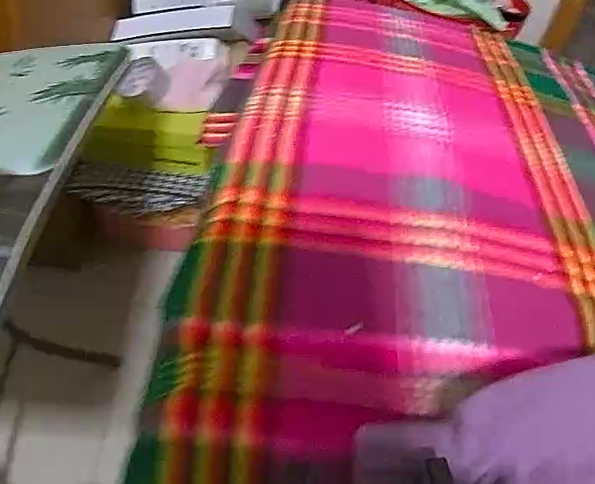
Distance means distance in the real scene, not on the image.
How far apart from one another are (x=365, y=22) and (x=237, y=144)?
179 mm

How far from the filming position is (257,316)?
0.156 m

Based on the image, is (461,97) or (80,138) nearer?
(461,97)

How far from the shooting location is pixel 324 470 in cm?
12.3

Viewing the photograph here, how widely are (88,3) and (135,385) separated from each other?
2.376 ft

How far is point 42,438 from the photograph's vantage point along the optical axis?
767 millimetres

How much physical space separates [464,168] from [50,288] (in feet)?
3.252

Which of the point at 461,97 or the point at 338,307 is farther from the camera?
the point at 461,97

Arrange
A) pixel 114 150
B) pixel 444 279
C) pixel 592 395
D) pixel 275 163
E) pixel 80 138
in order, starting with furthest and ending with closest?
1. pixel 114 150
2. pixel 80 138
3. pixel 275 163
4. pixel 444 279
5. pixel 592 395

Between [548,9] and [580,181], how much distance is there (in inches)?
40.46

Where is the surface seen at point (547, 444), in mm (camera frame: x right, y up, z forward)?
(73, -58, 122)

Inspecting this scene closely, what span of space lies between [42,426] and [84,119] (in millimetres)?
619

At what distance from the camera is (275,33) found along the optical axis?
312 millimetres

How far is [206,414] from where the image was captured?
132mm

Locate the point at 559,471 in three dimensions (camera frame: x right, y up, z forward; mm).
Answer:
(76, -65, 117)

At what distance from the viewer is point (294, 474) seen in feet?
0.325

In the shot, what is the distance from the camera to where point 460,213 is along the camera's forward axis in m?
0.196

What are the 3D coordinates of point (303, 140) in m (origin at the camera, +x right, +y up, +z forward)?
(0.002, 0.046, 0.222)

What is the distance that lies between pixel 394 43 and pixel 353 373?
0.243m

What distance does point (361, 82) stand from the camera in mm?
265

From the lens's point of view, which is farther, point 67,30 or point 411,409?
point 67,30

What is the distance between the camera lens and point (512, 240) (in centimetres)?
18.8

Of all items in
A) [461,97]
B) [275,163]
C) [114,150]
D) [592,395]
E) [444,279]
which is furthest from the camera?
[114,150]
